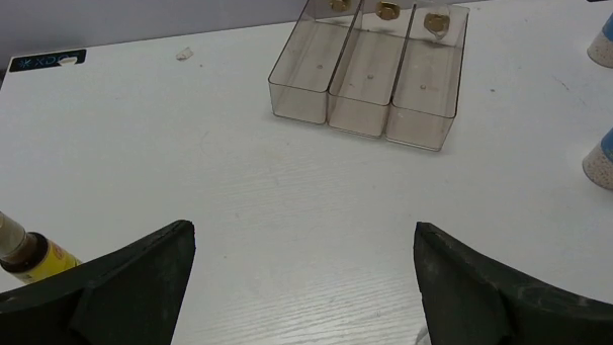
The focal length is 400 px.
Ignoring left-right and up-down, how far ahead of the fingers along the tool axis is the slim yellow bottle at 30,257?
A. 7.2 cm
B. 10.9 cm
A.
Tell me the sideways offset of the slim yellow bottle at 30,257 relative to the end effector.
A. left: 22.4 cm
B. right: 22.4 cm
A.
